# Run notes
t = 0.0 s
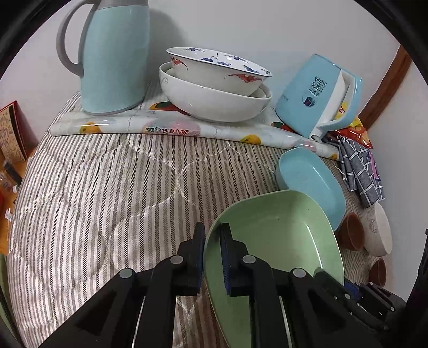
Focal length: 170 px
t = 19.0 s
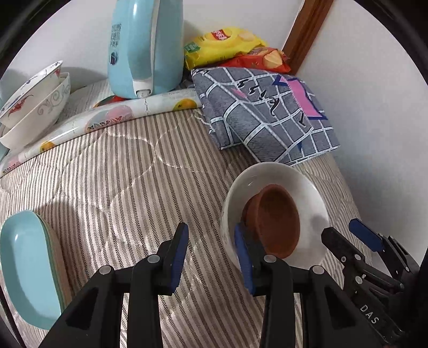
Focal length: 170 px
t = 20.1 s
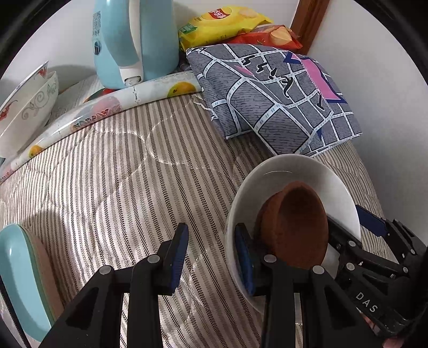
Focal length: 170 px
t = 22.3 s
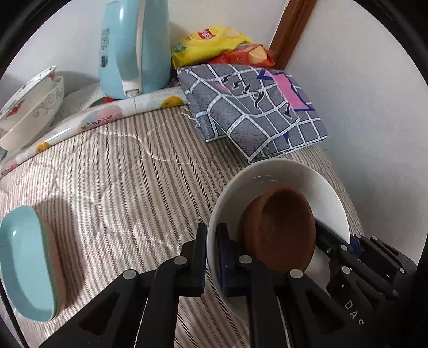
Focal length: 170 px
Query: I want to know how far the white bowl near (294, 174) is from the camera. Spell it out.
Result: Thirteen centimetres.
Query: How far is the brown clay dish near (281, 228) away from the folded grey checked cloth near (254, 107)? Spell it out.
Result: Twenty centimetres.
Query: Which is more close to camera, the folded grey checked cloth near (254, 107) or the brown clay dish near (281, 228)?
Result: The brown clay dish.
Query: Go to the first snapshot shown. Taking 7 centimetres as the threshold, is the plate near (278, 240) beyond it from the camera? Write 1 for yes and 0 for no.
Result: 1
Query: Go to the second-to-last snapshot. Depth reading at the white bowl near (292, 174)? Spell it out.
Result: Twelve centimetres.
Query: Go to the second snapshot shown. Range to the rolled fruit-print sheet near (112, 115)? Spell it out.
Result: Nineteen centimetres.
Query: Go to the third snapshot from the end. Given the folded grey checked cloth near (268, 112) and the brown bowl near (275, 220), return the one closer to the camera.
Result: The brown bowl.
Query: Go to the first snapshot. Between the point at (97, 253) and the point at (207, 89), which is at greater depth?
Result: The point at (207, 89).
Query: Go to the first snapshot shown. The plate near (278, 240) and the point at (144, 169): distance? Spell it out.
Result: Seventeen centimetres.
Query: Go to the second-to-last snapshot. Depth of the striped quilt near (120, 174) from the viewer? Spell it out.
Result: Fifteen centimetres.
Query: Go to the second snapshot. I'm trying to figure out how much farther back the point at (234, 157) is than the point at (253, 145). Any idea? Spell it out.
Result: Four centimetres.
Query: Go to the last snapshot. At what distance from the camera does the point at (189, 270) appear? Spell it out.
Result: Seven centimetres.
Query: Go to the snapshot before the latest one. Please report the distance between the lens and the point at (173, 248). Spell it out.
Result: Nine centimetres.
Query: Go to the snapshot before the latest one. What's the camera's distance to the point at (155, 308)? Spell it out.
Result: Five centimetres.
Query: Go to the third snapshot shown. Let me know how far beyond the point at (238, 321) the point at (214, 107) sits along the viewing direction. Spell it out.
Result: Six centimetres.
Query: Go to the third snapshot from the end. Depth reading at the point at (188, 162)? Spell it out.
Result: Twenty-one centimetres.
